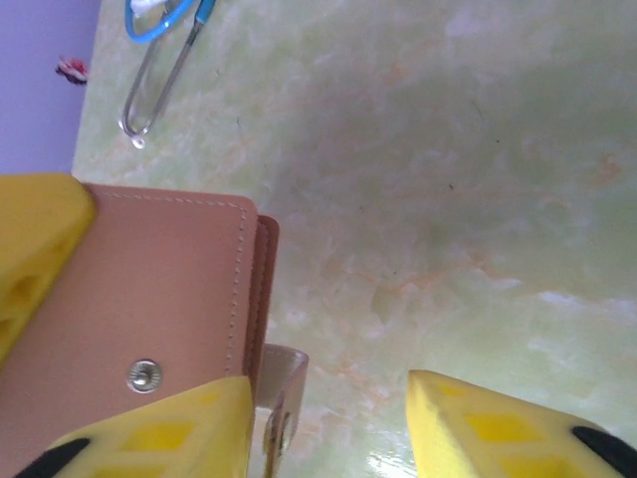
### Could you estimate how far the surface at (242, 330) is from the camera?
10.7 centimeters

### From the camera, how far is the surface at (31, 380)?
10.5 centimeters

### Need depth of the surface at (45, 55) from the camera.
52.5 centimeters

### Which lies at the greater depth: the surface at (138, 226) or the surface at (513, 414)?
the surface at (138, 226)

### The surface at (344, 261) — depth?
23.2 centimeters

